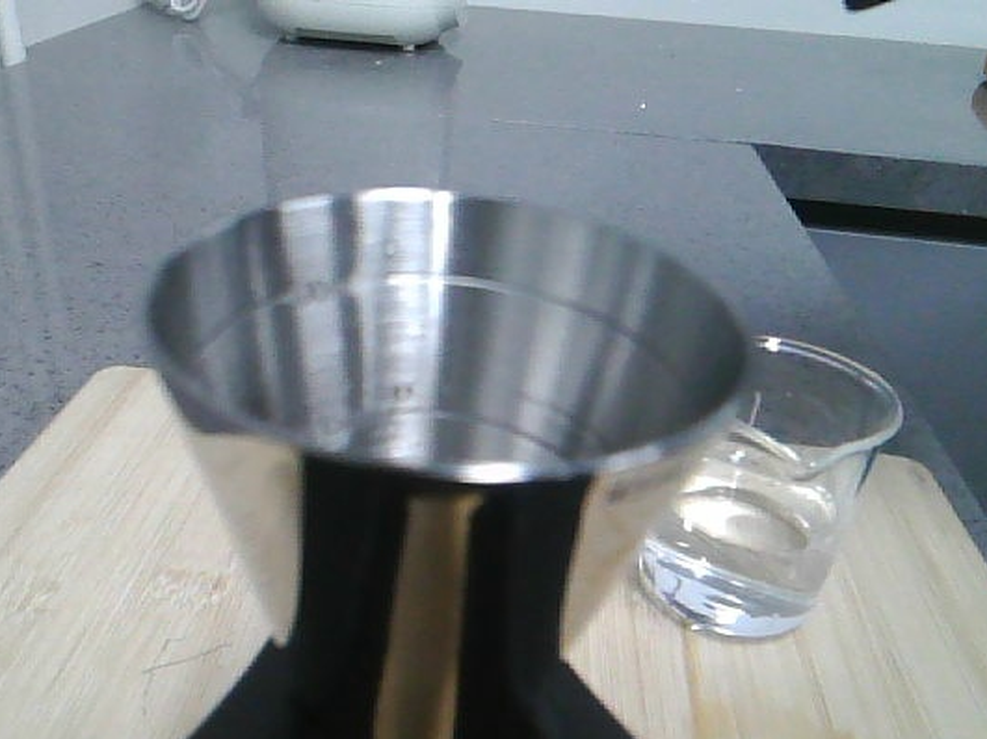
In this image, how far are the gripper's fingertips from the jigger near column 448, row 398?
Around 41 mm, I'd say.
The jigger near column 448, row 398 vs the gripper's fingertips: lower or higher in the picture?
The jigger near column 448, row 398 is higher in the picture.
